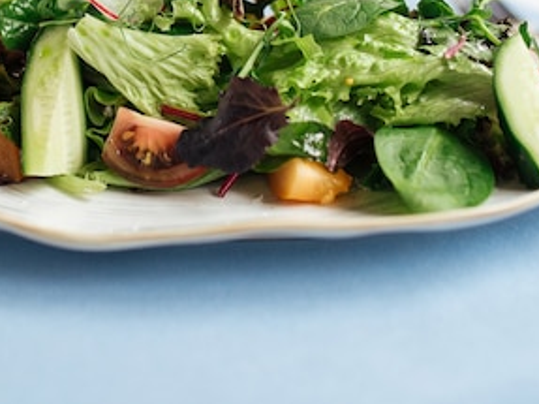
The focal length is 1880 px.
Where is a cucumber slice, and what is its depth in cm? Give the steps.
Location: (51, 108)
Edge pixels: (51, 27), (51, 173)
Span in pixels = 173 − 27 = 146 px
True span ≈ 4.4 cm
Depth = focal length × true span ÷ span in pixels = 1880 × 4.4 ÷ 146 = 56.7 cm
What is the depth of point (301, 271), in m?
0.531
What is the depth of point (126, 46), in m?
0.573
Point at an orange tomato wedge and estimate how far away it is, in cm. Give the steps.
Location: (307, 183)
Edge pixels: (267, 179), (350, 185)
Span in pixels = √((350 − 267)² + (185 − 179)²) = 83 px
True span ≈ 2.4 cm
Depth = focal length × true span ÷ span in pixels = 1880 × 2.4 ÷ 83 = 54.4 cm
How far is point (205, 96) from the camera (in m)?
0.574
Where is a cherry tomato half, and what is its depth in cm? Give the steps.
Location: (147, 151)
Edge pixels: (111, 126), (190, 181)
Span in pixels = √((190 − 111)² + (181 − 126)²) = 96 px
True span ≈ 2.8 cm
Depth = focal length × true span ÷ span in pixels = 1880 × 2.8 ÷ 96 = 54.8 cm
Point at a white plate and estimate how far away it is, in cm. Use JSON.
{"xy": [143, 213], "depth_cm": 54.6}
